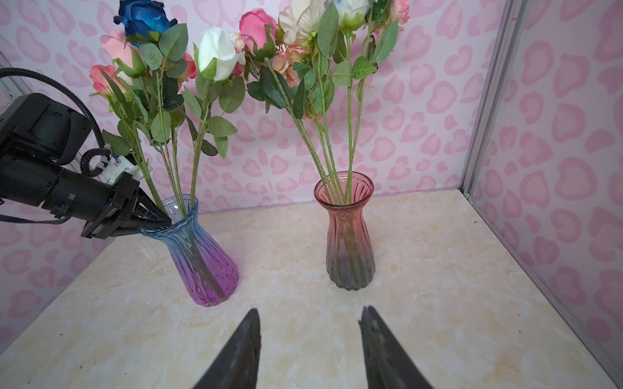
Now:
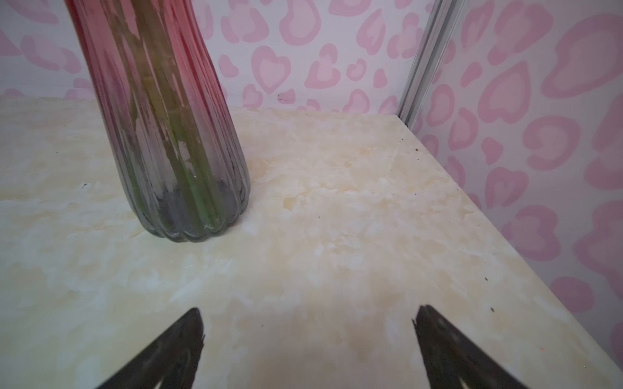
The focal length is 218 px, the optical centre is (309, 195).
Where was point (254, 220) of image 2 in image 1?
[378, 279]
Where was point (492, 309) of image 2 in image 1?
[519, 331]
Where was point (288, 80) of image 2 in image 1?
[376, 178]
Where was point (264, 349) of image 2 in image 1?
[398, 338]
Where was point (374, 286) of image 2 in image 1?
[447, 315]
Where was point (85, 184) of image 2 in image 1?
[296, 261]
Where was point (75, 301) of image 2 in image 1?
[320, 314]
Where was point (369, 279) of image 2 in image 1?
[444, 311]
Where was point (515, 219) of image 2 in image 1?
[556, 275]
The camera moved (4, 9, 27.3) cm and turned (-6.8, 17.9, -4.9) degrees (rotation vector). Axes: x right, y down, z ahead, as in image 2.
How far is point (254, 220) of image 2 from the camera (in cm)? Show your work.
Same point in image 1: (378, 279)
Lens distortion: small
With the camera's turn undone = (378, 279) rotated by (6.8, -17.9, 4.9) degrees = (301, 250)
Disparity in x = 301 - 254 = 47 px
Pixels from centre = 301 - 309 = -8 px
Depth = (focal length × move right - pixels from centre × move ahead) / disparity = (218 × 4 - (-8) × 27.3) / 47 = (872 - (-218.4)) / 47 = 1090.4 / 47 = 23.2 cm
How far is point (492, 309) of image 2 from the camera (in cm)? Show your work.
Same point in image 1: (519, 331)
Lens distortion: small, but non-square pixels can throw off triangulation
Depth by eye ≈ 18.7 cm
